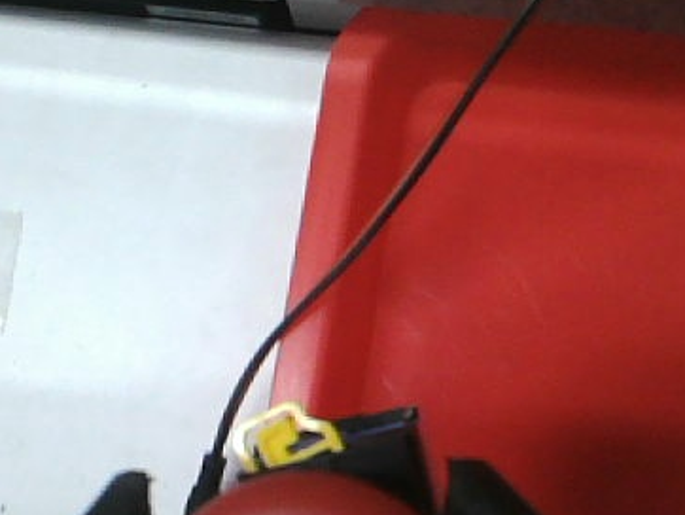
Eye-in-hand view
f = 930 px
| the point at column 38, row 103 observed depth (metres) | 0.312 |
| camera range to the point at column 579, row 173 (metres) | 0.290 |
| camera depth of the point at column 595, row 368 (metres) | 0.279 |
| viewer distance to the point at column 72, row 118 (metres) | 0.310 |
| the point at column 262, row 188 distance to camera (metres) | 0.300 |
| distance between the point at column 72, row 118 and the point at column 591, row 91 (metres) | 0.167 |
| camera range to the point at column 591, row 91 (metres) | 0.290 |
| spatial distance the point at column 411, row 277 to the point at column 262, row 188 (metres) | 0.056 |
